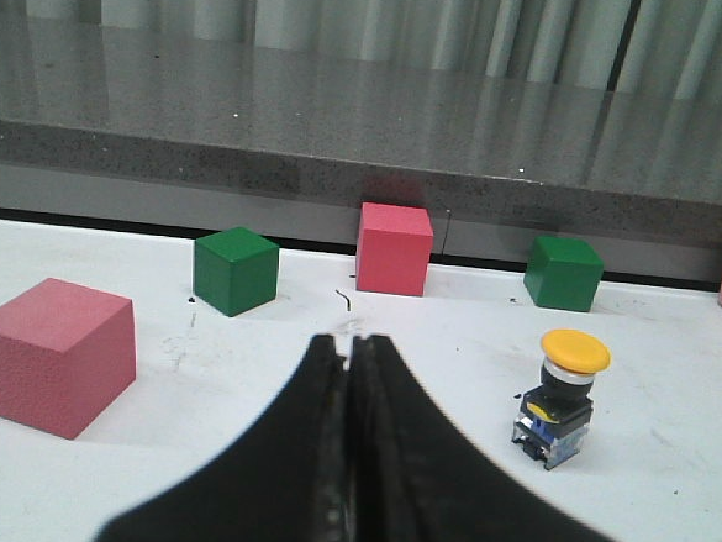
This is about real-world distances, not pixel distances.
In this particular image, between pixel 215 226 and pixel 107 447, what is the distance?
0.917ft

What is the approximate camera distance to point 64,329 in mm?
330

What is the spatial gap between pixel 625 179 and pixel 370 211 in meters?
0.264

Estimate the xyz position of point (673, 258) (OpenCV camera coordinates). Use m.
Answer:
(0.305, -0.012, 0.599)

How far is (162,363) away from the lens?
0.407 metres

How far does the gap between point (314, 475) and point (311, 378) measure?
1.22 inches

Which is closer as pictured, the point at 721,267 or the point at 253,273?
the point at 253,273

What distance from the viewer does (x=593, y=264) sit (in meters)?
0.520

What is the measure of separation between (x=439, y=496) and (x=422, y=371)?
37.8cm

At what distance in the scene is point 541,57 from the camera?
1.127m

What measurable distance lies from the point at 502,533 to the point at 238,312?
426 millimetres

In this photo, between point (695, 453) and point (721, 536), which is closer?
point (721, 536)

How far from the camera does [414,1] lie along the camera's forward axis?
3.607 feet

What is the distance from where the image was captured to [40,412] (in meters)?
0.336

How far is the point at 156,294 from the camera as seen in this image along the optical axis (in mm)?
481

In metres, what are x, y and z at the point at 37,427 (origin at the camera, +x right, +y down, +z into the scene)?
(-0.179, 0.086, 0.342)

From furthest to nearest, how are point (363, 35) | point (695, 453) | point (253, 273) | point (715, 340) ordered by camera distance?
point (363, 35)
point (715, 340)
point (253, 273)
point (695, 453)

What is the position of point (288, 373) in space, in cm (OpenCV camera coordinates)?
(-4.9, 6.9, 41.5)

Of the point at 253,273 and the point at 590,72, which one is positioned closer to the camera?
the point at 253,273

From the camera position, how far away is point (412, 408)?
8.7 cm

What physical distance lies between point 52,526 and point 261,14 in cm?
97.2

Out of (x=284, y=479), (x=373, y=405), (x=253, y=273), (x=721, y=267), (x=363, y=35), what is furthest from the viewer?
(x=363, y=35)

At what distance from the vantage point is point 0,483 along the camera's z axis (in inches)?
12.15
